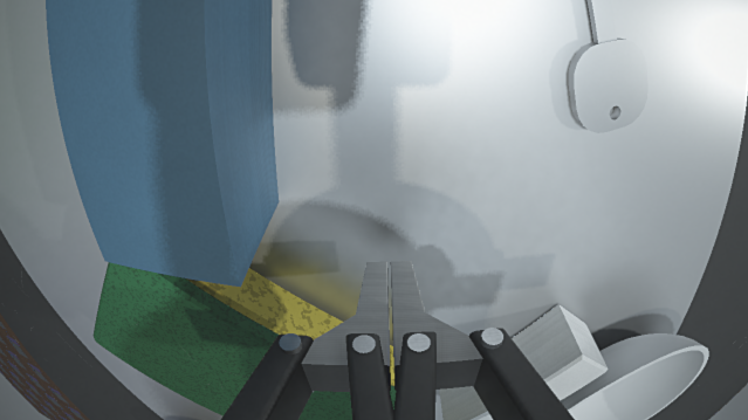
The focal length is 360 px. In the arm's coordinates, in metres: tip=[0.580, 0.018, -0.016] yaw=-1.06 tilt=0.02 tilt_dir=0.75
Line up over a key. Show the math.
Key: pixel (606, 57)
Where the gripper would land: (388, 250)
Error right in the image ≈ 0.056 m
Error up in the image ≈ 0.059 m
Image right, in the arm's axes = (cos(yaw), sin(yaw)) = (cos(-1.06), sin(-1.06)) = (0.489, -0.872)
Image up, in the arm's axes = (-sin(yaw), cos(yaw)) = (0.872, 0.489)
Move = error right * image right + error up * image up = 0.056 * (0.489, -0.872) + 0.059 * (0.872, 0.489) = (0.079, -0.020) m
Goal = tip + move = (0.580, 0.018) + (0.079, -0.020) = (0.659, -0.002) m
Length of the move = sqrt(0.079^2 + (-0.020)^2) = 0.081 m
Lined up to begin with (within 0.02 m)? 0.081 >= 0.02, so no
